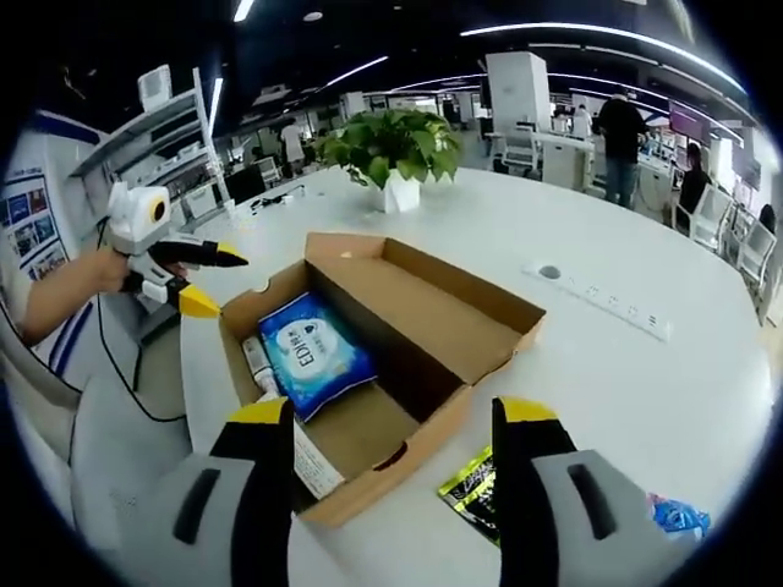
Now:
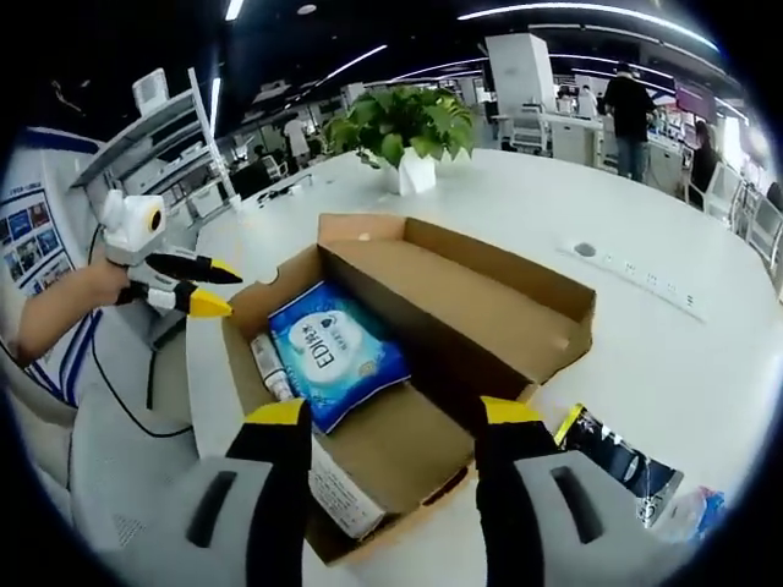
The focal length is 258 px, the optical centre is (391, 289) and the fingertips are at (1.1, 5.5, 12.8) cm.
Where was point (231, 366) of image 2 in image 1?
[228, 361]
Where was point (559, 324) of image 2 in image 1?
[507, 338]
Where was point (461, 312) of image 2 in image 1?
[421, 325]
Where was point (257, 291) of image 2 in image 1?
[249, 298]
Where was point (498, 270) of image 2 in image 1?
[460, 290]
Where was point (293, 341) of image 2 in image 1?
[279, 343]
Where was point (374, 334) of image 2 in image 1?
[348, 340]
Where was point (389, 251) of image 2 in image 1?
[367, 269]
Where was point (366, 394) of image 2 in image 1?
[340, 390]
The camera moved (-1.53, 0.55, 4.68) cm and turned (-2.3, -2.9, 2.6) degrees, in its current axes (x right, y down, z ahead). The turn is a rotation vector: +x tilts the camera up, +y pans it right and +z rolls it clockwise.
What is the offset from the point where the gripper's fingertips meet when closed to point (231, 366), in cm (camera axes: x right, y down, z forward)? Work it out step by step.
Match in image 1: (228, 361)
Lens distortion: too large to triangulate
Depth by eye ≈ 18.8 cm
Right of the camera ≈ -14.0 cm
Down from the camera ≈ 6.8 cm
Offset = (right, down, depth) − fingertips = (-14.0, 6.8, 18.8) − (1.1, 5.5, 12.8) = (-15.1, 1.3, 6.0) cm
Would the fingertips close on that exact spot? no
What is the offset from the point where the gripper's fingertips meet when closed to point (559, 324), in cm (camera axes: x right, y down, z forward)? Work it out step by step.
Match in image 1: (507, 338)
Lens distortion: too large to triangulate
Depth by eye ≈ 20.7 cm
Right of the camera ≈ 16.0 cm
Down from the camera ≈ 3.4 cm
Offset = (right, down, depth) − fingertips = (16.0, 3.4, 20.7) − (1.1, 5.5, 12.8) = (14.9, -2.1, 7.9) cm
Would the fingertips close on that exact spot? no
